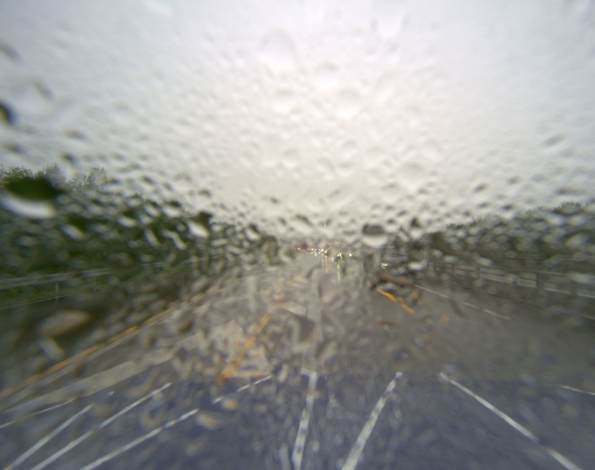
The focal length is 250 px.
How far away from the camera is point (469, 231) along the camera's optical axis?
59461 mm

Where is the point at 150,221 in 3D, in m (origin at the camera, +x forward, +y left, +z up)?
(25.37, 14.19, 1.26)

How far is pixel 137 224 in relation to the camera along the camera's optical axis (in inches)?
915

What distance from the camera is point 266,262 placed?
98.8ft

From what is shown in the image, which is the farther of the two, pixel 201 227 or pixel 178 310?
pixel 201 227

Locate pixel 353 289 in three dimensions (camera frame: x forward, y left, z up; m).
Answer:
(9.71, -2.30, -2.21)

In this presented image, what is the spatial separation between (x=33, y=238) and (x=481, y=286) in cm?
2110

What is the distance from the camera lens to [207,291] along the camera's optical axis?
1026cm

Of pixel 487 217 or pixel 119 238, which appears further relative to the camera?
pixel 487 217

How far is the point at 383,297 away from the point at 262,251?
72560mm

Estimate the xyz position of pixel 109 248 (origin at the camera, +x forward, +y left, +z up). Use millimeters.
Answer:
(18952, 13442, -1053)

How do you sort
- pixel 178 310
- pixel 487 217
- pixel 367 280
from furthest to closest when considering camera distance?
1. pixel 487 217
2. pixel 367 280
3. pixel 178 310

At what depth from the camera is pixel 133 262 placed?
71.1 feet

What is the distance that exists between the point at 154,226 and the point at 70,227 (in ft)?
29.6

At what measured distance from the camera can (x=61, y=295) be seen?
11153 mm

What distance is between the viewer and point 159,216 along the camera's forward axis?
26691mm

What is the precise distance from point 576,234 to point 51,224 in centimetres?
5788

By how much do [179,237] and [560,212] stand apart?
56.6 metres

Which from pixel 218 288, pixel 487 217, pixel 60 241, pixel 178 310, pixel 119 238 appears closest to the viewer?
pixel 178 310

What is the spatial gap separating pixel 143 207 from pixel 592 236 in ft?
185

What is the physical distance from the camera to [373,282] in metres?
10.8

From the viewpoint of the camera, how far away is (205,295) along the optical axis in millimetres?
9392

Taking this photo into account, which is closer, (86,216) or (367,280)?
(367,280)
